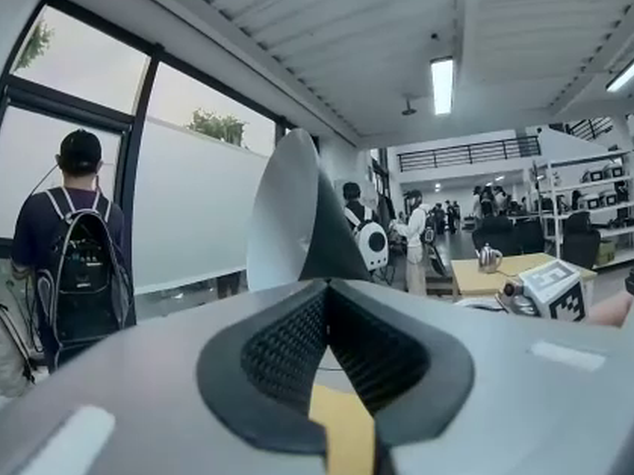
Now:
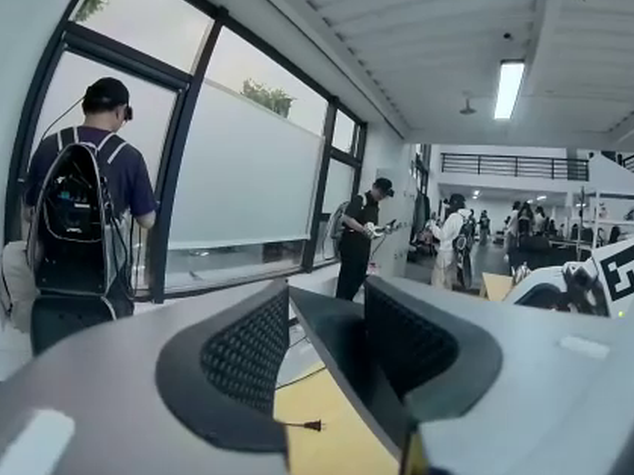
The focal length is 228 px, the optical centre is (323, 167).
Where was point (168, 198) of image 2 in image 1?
[127, 244]
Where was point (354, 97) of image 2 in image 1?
[300, 115]
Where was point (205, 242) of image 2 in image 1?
[174, 282]
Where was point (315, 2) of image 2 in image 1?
[248, 28]
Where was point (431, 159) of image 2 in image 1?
[389, 161]
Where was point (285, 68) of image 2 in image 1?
[227, 96]
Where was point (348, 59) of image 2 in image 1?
[288, 79]
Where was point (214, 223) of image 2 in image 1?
[177, 261]
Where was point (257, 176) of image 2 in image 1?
[214, 207]
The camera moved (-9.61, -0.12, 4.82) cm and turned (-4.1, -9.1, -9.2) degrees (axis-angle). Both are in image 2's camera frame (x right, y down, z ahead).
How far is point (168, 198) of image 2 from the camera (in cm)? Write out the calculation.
Same point in image 1: (127, 244)
Lens distortion: too large to triangulate
Estimated depth ~ 129.9 cm
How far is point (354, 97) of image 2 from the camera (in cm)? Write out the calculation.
Same point in image 1: (300, 115)
Lens distortion: small
Without the rotation = (300, 115) rotated by (4.1, 9.1, 9.2) degrees = (346, 97)
Disparity in x = 346 - 354 = -8 px, too small to triangulate
Estimated depth ~ 291.5 cm
